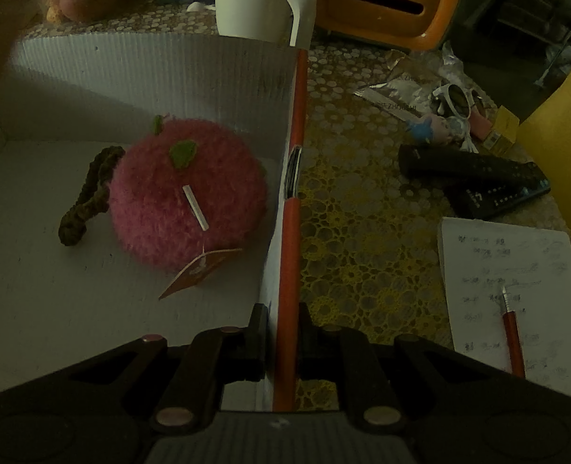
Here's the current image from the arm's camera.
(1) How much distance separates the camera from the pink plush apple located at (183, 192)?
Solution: 17.6 cm
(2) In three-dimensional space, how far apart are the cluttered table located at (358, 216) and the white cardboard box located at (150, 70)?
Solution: 19.2 cm
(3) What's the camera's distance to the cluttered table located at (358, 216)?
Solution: 27.7 cm
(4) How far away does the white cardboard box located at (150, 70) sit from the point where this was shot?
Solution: 21.2 cm
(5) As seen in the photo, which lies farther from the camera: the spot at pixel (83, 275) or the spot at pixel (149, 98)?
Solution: the spot at pixel (149, 98)
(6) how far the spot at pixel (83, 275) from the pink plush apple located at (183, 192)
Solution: 9.2 cm
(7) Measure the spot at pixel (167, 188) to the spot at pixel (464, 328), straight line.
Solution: 23.0 cm
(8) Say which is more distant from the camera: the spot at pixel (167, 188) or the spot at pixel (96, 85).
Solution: the spot at pixel (96, 85)
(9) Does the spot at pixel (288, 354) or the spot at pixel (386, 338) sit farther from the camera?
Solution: the spot at pixel (386, 338)
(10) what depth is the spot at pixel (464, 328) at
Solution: 23.9 cm
